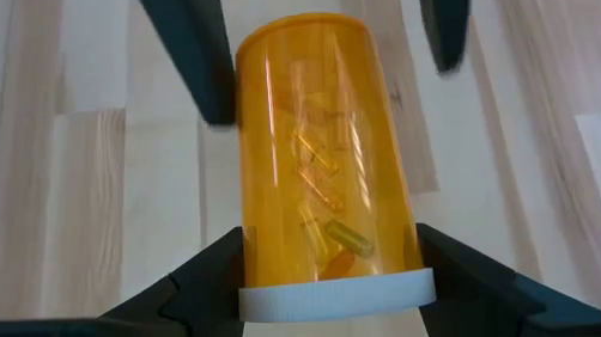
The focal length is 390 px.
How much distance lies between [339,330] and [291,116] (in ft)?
0.47

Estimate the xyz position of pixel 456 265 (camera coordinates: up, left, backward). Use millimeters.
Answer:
(-20, -32, -79)

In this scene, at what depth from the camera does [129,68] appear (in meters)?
0.24

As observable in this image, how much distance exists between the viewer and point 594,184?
8.53 inches

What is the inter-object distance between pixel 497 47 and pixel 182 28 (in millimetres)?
219

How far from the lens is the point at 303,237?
0.08 m

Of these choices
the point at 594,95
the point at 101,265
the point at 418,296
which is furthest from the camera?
the point at 594,95

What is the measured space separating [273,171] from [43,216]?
0.19m

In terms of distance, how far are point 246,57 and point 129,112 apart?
0.16 metres

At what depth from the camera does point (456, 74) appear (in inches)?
9.36

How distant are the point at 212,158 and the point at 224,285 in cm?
15.2

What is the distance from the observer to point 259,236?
0.280ft

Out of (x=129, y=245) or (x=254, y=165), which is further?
(x=129, y=245)

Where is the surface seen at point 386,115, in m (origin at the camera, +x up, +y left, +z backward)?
(0.013, -0.020, -0.094)

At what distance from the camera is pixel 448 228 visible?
0.21 metres

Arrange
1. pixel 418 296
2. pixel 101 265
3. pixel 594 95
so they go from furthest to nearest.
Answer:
1. pixel 594 95
2. pixel 101 265
3. pixel 418 296

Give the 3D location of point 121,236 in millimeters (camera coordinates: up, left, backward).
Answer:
(-37, 99, -210)

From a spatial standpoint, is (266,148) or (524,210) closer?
(266,148)

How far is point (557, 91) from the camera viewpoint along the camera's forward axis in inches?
9.21

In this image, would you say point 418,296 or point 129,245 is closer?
point 418,296

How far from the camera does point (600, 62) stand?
0.24 metres

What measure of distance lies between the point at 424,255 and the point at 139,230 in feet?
0.55

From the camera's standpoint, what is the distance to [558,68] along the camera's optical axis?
0.24 m
